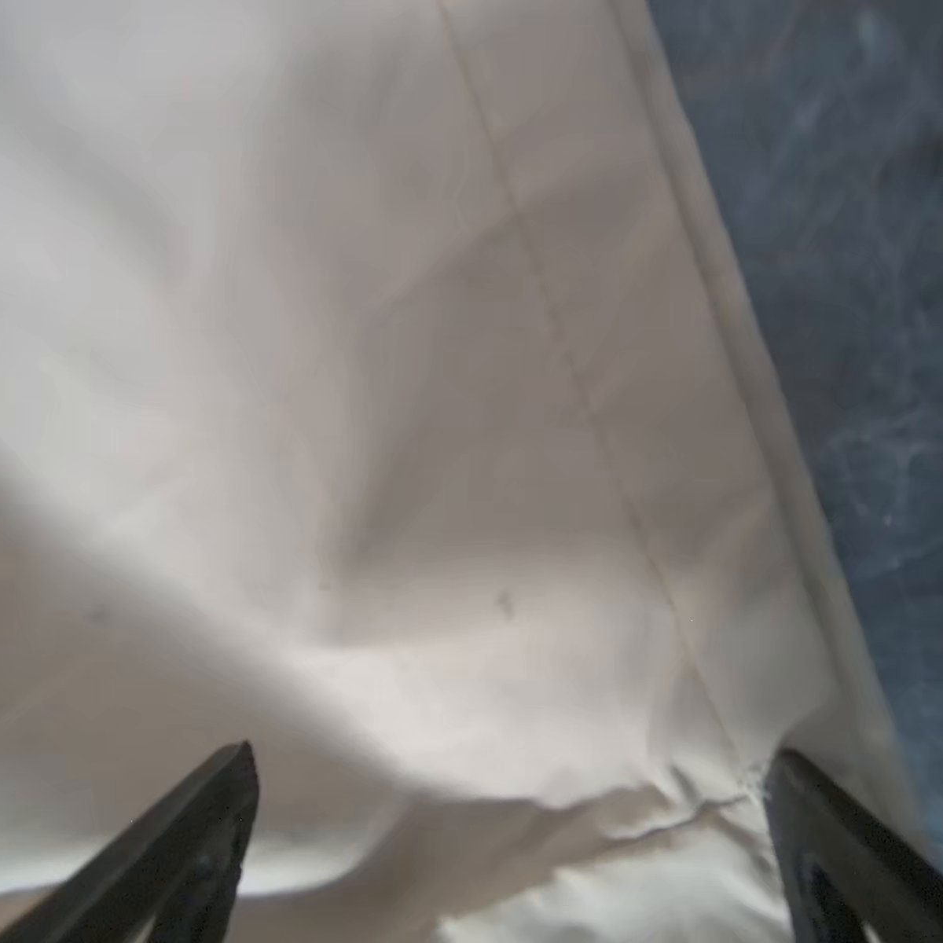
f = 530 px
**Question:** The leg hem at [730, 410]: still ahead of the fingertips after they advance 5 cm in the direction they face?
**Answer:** No

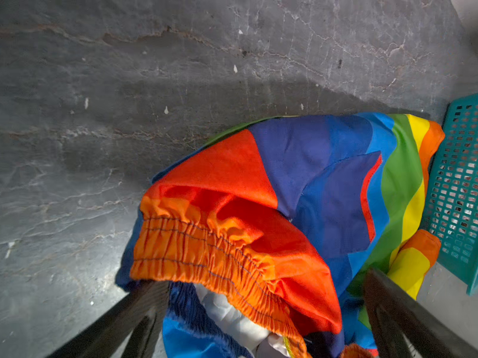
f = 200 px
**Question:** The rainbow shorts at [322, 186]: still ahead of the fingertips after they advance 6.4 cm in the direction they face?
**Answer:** Yes

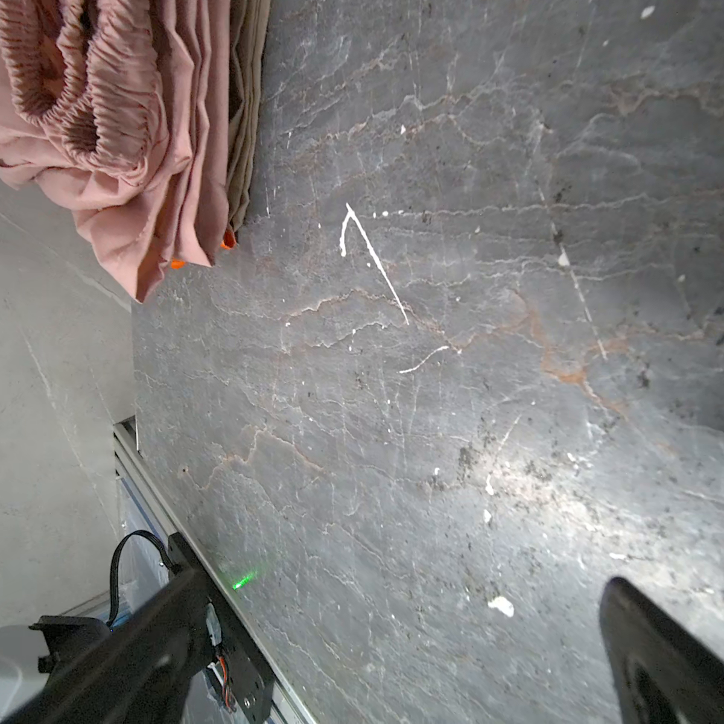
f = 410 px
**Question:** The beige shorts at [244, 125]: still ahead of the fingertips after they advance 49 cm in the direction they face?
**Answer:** No

